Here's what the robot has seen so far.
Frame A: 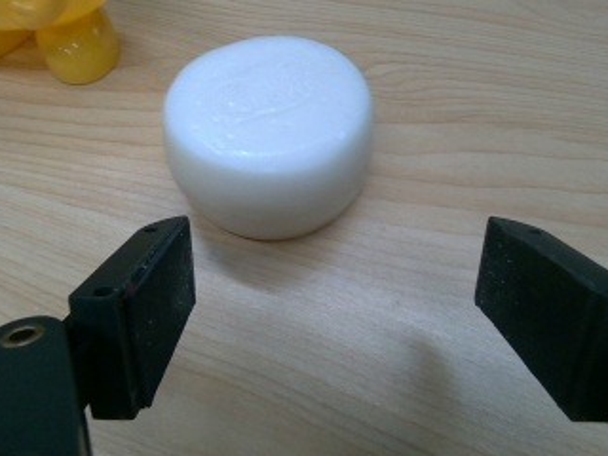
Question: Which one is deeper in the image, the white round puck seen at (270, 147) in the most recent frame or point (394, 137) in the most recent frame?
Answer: point (394, 137) in the most recent frame

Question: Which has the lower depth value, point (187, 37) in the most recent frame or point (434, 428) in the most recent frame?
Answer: point (434, 428) in the most recent frame

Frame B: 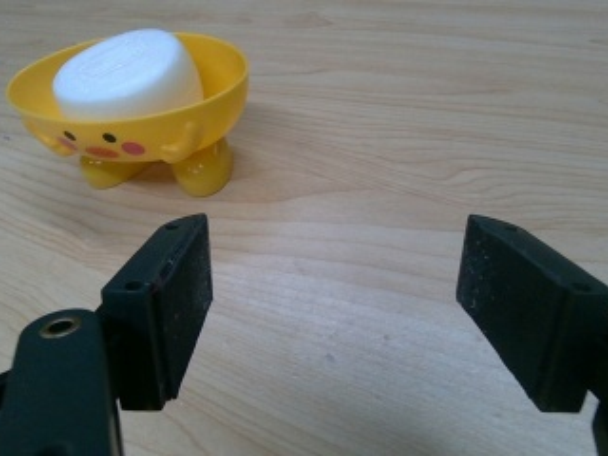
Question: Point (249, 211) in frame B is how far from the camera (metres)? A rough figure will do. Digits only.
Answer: 0.20

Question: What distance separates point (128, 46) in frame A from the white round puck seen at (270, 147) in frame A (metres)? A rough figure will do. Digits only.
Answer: 0.13

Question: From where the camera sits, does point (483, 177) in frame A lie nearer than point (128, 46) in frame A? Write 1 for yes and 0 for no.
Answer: 1

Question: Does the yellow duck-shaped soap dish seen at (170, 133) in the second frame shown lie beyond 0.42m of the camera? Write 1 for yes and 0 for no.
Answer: 0

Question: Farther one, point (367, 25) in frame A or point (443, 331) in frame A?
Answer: point (367, 25) in frame A

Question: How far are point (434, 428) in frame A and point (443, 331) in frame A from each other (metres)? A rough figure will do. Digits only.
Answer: 0.03

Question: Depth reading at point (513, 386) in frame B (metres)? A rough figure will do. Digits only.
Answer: 0.14

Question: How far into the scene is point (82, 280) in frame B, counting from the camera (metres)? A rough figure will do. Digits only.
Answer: 0.19

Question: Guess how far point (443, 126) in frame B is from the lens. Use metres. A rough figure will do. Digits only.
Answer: 0.23

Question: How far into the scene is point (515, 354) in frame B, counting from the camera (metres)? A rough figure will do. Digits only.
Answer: 0.08

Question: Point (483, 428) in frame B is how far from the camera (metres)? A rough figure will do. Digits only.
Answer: 0.13

